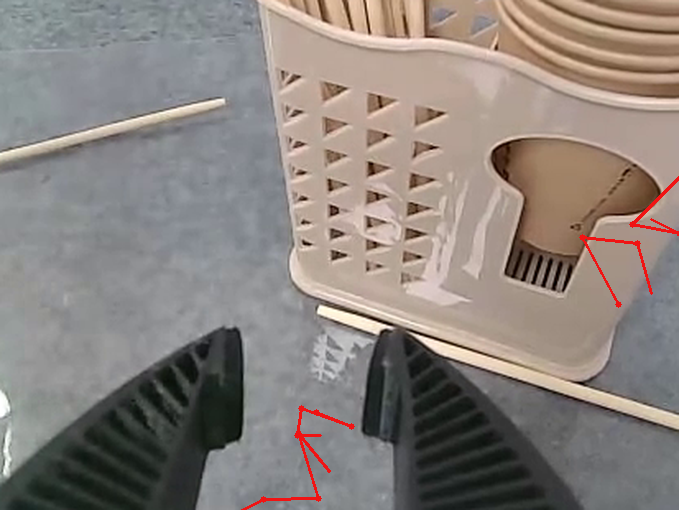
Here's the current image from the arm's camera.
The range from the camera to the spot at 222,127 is forty centimetres.
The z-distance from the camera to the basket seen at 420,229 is twenty-seven centimetres.
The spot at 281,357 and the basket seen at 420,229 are nine centimetres apart.
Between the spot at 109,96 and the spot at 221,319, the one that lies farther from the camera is the spot at 109,96.
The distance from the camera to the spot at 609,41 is eighteen centimetres.
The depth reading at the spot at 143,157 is thirty-nine centimetres.
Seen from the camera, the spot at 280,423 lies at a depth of thirty centimetres.
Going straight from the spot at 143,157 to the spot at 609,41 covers twenty-seven centimetres.
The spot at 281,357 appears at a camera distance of thirty-two centimetres.
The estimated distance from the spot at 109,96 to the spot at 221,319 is seventeen centimetres.
